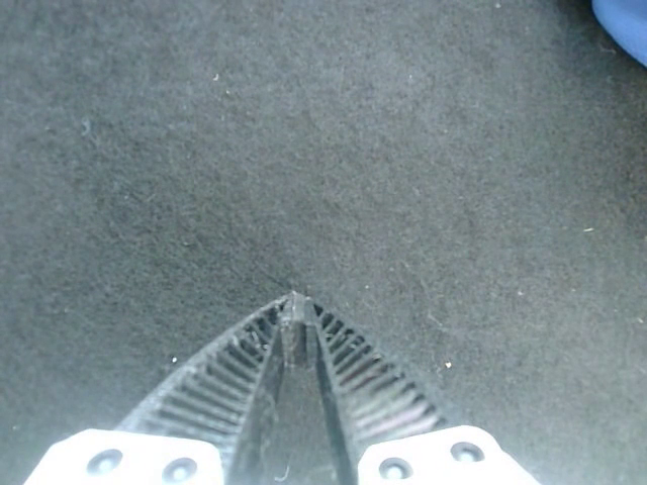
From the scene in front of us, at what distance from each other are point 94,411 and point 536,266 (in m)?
0.14

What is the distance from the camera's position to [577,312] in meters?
0.14

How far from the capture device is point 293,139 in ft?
0.47

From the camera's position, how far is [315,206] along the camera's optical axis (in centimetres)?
14.2

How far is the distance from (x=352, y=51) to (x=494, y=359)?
10.5cm

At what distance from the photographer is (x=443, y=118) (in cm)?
14.6

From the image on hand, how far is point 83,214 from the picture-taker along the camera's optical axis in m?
0.14

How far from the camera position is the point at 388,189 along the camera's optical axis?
143 mm

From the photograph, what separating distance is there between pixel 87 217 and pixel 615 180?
0.16 metres

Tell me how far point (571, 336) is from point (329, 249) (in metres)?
0.08

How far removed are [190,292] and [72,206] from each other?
0.145ft

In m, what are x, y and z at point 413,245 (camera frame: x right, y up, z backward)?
(0.029, -0.003, -0.140)

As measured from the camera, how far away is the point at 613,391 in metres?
0.13

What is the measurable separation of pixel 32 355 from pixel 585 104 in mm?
185

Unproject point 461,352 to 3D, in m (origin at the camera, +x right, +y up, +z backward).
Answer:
(0.042, -0.035, -0.136)

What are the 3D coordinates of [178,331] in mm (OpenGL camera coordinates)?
(-42, -29, -137)

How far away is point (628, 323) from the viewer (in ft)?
0.45

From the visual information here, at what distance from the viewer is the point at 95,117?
14.1 centimetres
